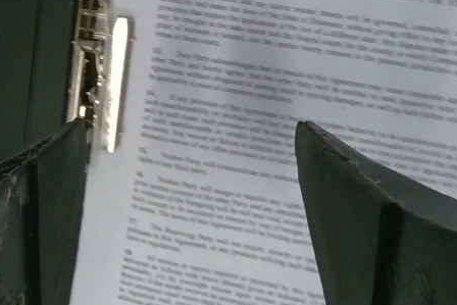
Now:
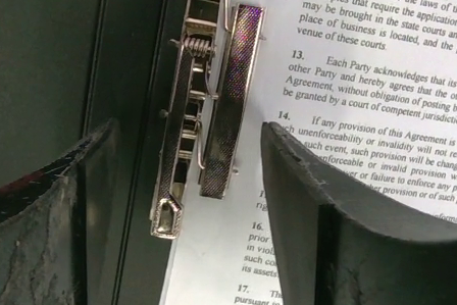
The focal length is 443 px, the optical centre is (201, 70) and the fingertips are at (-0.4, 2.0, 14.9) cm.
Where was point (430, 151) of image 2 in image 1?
[265, 123]
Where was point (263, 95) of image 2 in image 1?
[135, 79]
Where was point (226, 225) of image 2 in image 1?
[118, 172]
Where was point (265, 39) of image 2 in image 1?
[134, 40]
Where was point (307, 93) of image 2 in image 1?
[165, 77]
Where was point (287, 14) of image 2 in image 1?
[147, 23]
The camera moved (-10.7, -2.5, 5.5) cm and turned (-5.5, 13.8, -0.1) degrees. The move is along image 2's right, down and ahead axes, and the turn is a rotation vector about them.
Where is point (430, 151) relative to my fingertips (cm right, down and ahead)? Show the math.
Same point in image 1: (265, 123)
Lens distortion: small
Corrected for the turn = (265, 123) rotated by (5.5, -13.8, 0.1) degrees = (158, 80)
Disparity in x = 158 - 430 = -272 px
Pixels from centre = 158 - 201 = -43 px
Depth = (focal length · move right - pixels from centre · move ahead) / disparity = (443 · (-10.7) - (-43) · 5.5) / (-272) = (-4740.1 - (-236.5)) / (-272) = -4503.6 / (-272) = 16.6 cm
Right of the camera = (x - centre x) · depth / focal length = (430 - 201) · 16.6 / 443 = 8.6 cm
Down from the camera = (y - centre y) · depth / focal length = (151 - 70) · 16.6 / 443 = 3.0 cm
From the fingertips = (right, down, depth) - fingertips = (8.6, 3.0, 16.6) - (-0.4, 2.0, 14.9) = (9.0, 1.0, 1.7) cm
Would the fingertips close on that exact spot? no
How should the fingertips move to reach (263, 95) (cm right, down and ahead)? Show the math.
Same point in image 1: (135, 79)
Lens distortion: small
Corrected for the turn = (135, 79) rotated by (5.5, -13.8, 0.1) degrees = (19, 35)
Disparity in x = 19 - 263 = -244 px
Pixels from centre = 19 - 201 = -182 px
Depth = (focal length · move right - pixels from centre · move ahead) / disparity = (443 · (-10.7) - (-182) · 5.5) / (-244) = (-4740.1 - (-1001)) / (-244) = -3739.1 / (-244) = 15.3 cm
Right of the camera = (x - centre x) · depth / focal length = (263 - 201) · 15.3 / 443 = 2.1 cm
Down from the camera = (y - centre y) · depth / focal length = (95 - 70) · 15.3 / 443 = 0.9 cm
From the fingertips = (right, down, depth) - fingertips = (2.1, 0.9, 15.3) - (-0.4, 2.0, 14.9) = (2.5, -1.1, 0.4) cm
Would the fingertips close on that exact spot? maybe
